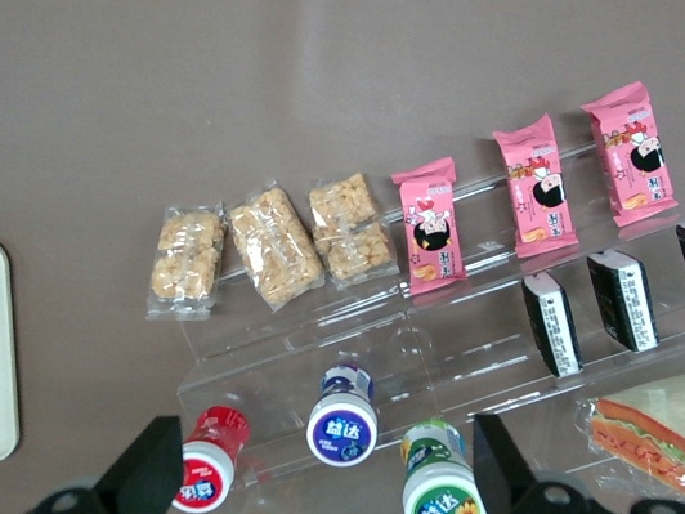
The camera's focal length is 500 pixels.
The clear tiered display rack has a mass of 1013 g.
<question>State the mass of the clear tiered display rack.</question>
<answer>The clear tiered display rack has a mass of 1013 g.</answer>
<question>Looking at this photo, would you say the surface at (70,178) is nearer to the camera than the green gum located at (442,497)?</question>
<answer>no</answer>
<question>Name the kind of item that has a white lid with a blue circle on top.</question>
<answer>A small plastic bottle</answer>
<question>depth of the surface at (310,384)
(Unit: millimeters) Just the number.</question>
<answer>560</answer>
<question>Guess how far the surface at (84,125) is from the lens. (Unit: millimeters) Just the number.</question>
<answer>530</answer>
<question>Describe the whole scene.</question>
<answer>Packaged snacks are arranged on a clear, tiered plastic display rack on a grey surface. There are clear-wrapped crunchy-looking snacks, pink packets with a cartoon character, black and white packets, small white-lidded bottles and a wrapped sandwich. Two black gripper fingers reach in from the bottom edge.</answer>
